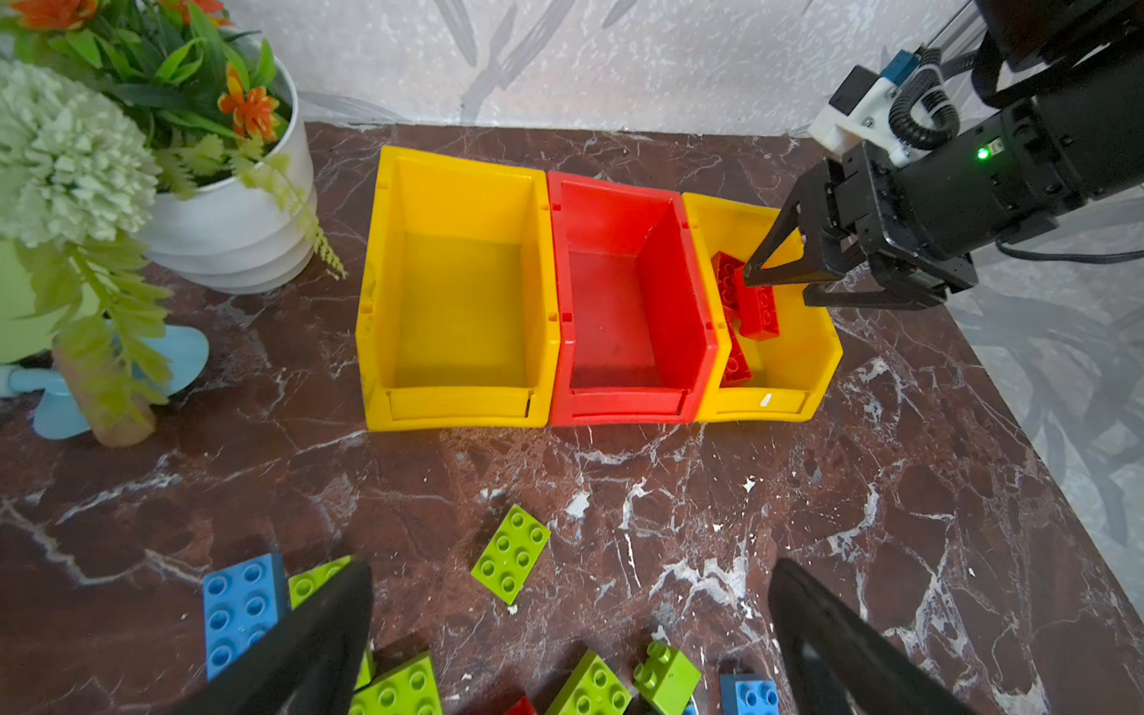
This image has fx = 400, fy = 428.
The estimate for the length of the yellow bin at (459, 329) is 7 inches.
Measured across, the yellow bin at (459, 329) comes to 5 inches.
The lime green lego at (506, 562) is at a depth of 10 inches.
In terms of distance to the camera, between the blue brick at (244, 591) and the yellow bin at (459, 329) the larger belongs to the yellow bin.
